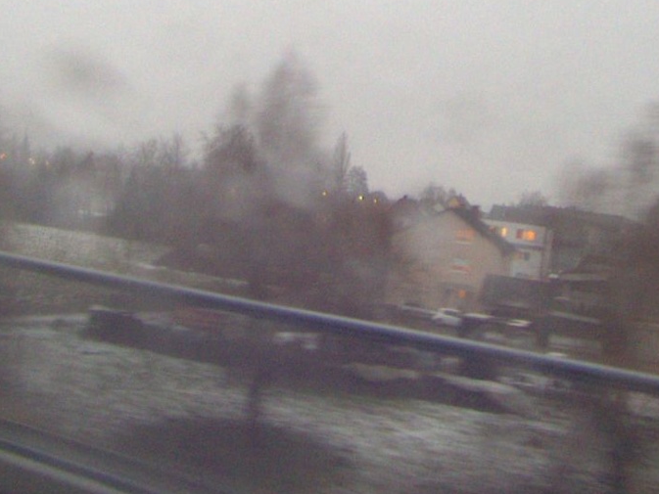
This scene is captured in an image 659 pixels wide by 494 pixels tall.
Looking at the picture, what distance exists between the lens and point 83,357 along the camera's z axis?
14.1ft

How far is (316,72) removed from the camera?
4117 cm

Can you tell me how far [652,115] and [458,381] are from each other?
3385 cm

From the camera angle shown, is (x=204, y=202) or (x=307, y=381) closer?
(x=307, y=381)

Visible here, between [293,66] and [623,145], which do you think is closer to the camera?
[623,145]

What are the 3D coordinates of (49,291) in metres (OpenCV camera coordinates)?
(-1.29, 0.20, 4.44)

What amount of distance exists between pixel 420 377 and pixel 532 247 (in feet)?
112

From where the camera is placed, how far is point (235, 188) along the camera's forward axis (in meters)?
38.5

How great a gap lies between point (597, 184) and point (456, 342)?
105ft

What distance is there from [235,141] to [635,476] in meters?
27.5

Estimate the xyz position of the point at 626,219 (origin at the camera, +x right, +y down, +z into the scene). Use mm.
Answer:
(10333, -917, 33903)

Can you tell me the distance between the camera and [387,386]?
352cm

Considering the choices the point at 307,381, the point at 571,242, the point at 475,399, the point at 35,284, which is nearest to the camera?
the point at 475,399

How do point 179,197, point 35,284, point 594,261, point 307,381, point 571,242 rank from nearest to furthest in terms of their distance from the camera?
point 307,381
point 35,284
point 594,261
point 571,242
point 179,197

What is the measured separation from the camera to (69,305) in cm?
438

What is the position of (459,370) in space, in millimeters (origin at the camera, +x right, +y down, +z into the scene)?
(451, 414, 3373)

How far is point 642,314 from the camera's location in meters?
15.1

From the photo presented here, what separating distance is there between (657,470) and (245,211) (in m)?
24.9

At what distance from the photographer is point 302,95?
135ft

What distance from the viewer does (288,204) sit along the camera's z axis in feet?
138

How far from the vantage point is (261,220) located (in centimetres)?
4080

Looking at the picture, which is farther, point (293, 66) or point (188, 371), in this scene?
point (293, 66)

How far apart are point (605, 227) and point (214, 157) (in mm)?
16760
